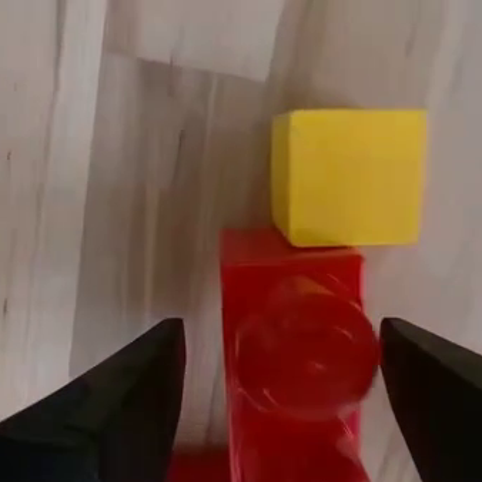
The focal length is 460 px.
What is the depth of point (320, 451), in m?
0.092
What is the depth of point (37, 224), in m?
0.130
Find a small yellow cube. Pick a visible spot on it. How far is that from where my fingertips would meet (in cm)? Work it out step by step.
Where the fingertips would meet: at (288, 336), depth ~ 10.9 cm
Small yellow cube: at (347, 156), depth ~ 10.2 cm
Forward = object depth - fingertip depth = 10.2 - 10.9 = -0.7 cm
Right of the fingertips ~ 1.2 cm
Down from the fingertips ~ -4.1 cm
Total distance = sqrt(forward**2 + right**2 + down**2) = sqrt((-0.7)**2 + 1.2**2 + (-4.1)**2) = 4.3 cm
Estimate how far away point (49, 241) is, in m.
0.131
